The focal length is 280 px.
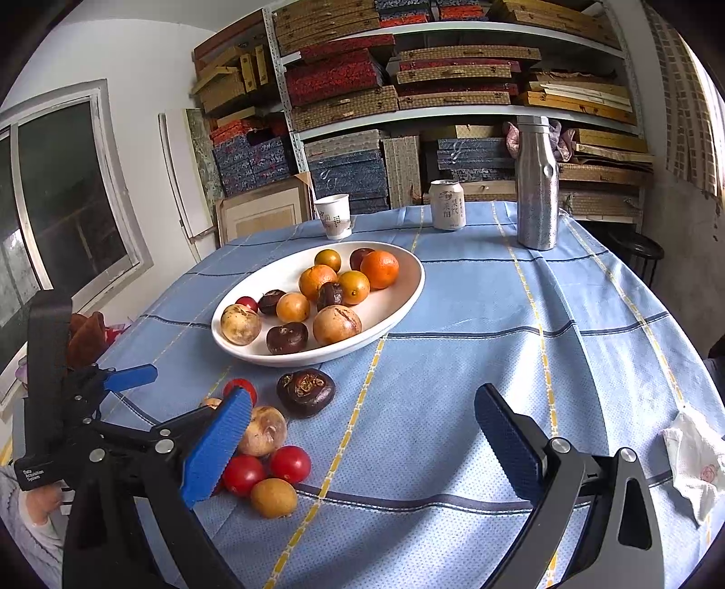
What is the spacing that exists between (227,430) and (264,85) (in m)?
1.749

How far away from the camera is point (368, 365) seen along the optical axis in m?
0.246

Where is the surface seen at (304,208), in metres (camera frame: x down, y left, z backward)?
(-0.515, 0.307, -1.341)

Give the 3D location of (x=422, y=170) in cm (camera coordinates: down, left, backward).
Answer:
(-71.4, -30.1, -128.9)

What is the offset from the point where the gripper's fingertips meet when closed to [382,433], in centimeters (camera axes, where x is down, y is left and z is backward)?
(5.3, -1.2, -5.6)

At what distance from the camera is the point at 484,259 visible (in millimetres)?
373

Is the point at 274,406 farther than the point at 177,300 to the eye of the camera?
No

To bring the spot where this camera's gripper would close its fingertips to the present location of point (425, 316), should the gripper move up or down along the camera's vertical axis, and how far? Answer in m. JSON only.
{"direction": "up", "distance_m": 0.028}

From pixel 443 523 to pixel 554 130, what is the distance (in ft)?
4.853

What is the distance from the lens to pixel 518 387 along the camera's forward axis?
184 millimetres

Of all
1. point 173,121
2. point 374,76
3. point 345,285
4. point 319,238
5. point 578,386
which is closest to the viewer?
point 578,386

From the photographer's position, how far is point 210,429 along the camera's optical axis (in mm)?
77

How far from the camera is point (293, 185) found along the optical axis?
131.8 centimetres

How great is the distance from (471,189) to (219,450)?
137.2cm

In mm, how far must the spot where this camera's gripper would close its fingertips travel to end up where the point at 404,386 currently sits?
98

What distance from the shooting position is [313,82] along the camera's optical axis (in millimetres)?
958

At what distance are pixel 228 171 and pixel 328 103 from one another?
31.43 inches

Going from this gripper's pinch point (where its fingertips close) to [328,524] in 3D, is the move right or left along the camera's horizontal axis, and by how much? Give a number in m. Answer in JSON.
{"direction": "left", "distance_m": 0.023}

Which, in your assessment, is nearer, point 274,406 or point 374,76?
point 274,406

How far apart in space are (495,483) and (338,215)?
513 millimetres

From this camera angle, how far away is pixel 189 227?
1.345m

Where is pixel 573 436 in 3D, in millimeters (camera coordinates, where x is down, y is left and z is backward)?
(87, -143, -136)

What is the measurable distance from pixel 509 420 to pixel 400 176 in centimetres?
138.9

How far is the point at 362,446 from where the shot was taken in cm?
17.9

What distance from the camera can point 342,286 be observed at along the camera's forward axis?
0.981ft

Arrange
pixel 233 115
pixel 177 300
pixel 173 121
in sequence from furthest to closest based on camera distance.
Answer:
pixel 233 115 > pixel 173 121 > pixel 177 300
